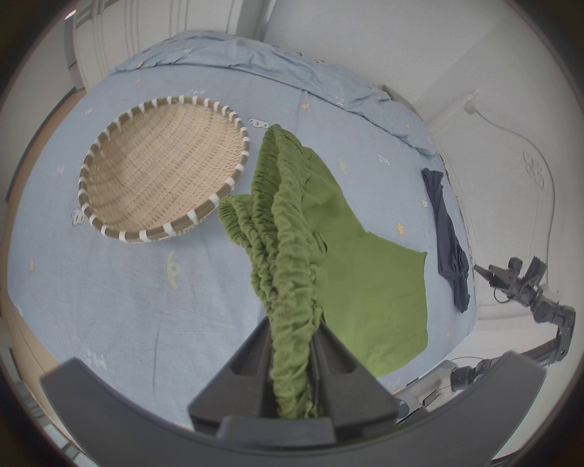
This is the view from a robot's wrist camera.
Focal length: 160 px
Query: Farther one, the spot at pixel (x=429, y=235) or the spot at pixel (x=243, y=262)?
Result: the spot at pixel (x=429, y=235)
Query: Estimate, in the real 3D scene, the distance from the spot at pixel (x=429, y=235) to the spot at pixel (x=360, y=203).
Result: ~32.8 centimeters
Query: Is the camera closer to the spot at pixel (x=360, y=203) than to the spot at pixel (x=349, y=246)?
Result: no
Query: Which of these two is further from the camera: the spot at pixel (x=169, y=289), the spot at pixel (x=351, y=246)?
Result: the spot at pixel (x=351, y=246)
